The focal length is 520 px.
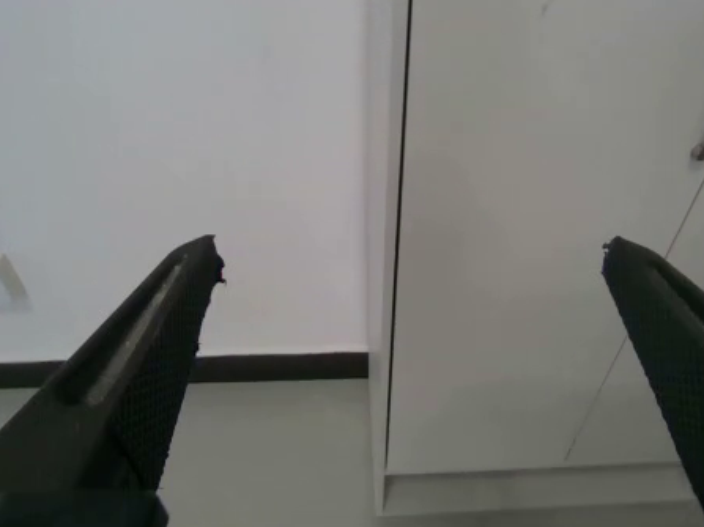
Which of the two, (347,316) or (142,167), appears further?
(347,316)

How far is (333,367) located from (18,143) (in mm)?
534

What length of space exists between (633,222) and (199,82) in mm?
461

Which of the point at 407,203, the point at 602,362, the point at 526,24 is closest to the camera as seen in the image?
the point at 526,24

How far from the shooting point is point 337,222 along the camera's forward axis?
68.4 centimetres

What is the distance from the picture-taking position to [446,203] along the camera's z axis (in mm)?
369

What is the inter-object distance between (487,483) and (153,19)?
0.744 metres

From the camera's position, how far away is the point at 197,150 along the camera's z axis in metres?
0.620

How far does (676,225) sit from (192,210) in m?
0.538

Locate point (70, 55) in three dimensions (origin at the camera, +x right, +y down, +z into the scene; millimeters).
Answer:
(-297, -219, 552)

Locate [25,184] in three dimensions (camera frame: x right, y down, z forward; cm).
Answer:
(-39.8, -9.6, 64.0)

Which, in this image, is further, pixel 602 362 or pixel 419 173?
pixel 602 362

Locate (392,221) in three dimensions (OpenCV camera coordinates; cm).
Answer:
(3.0, -3.1, 37.2)

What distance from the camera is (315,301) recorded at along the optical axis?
773 mm

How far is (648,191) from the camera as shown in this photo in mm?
377

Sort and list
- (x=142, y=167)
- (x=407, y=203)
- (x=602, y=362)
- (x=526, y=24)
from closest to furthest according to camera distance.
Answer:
(x=526, y=24) → (x=407, y=203) → (x=602, y=362) → (x=142, y=167)

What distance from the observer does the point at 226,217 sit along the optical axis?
0.677 meters

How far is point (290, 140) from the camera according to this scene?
61.4 cm

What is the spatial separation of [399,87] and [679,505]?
80.3 cm

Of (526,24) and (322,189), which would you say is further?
(322,189)

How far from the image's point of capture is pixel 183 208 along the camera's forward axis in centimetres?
66.6

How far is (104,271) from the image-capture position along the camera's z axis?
0.724m

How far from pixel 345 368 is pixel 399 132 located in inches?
23.32
